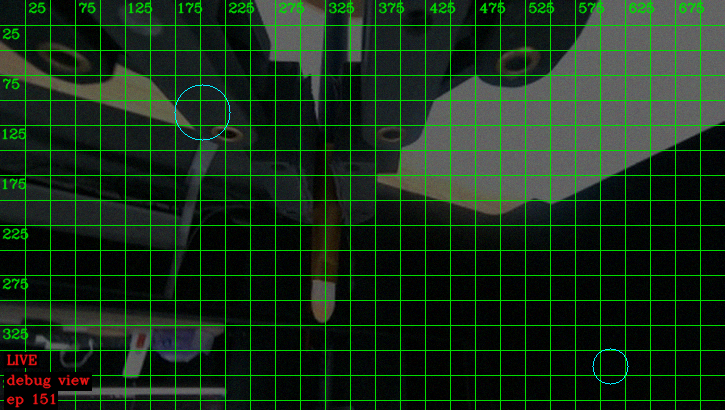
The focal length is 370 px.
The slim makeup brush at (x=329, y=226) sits 10 cm from the camera.
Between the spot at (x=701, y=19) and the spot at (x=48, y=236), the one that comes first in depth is the spot at (x=701, y=19).
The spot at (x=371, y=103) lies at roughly 6 cm from the camera.
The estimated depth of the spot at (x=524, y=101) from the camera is 36 cm.
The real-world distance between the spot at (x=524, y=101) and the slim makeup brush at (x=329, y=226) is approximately 33 cm.
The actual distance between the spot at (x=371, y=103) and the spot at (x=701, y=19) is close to 37 cm.
